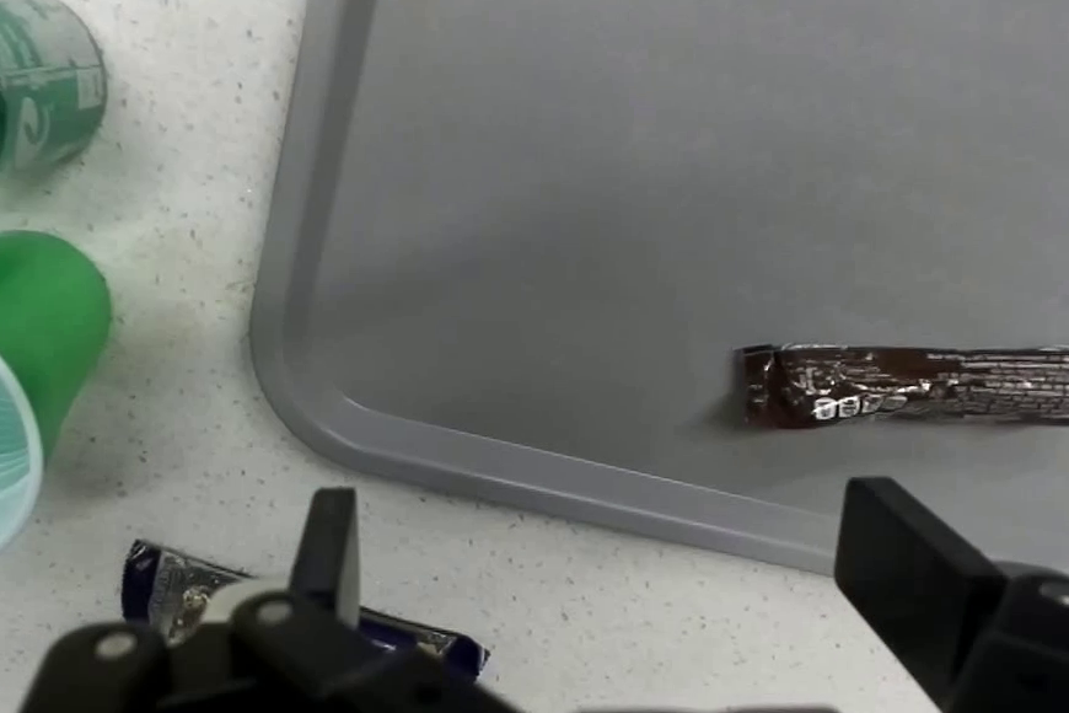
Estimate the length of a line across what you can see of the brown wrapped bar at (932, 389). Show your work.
Actual size ≈ 2.7 cm
Opposite edges: (932, 349), (932, 419)
Size in pixels = 419 - 349 = 70 px
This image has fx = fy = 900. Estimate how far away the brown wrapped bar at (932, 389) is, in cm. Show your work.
Distance from the camera = focal length * actual size / size in pixels = 900 * 2.7 / 70 = 34.7 cm
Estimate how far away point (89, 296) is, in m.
0.320
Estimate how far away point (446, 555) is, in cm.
39.5
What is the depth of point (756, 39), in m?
0.306
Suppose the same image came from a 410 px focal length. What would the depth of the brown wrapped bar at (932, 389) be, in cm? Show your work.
Distance from the camera = focal length * actual size / size in pixels = 410 * 2.7 / 70 = 15.8 cm
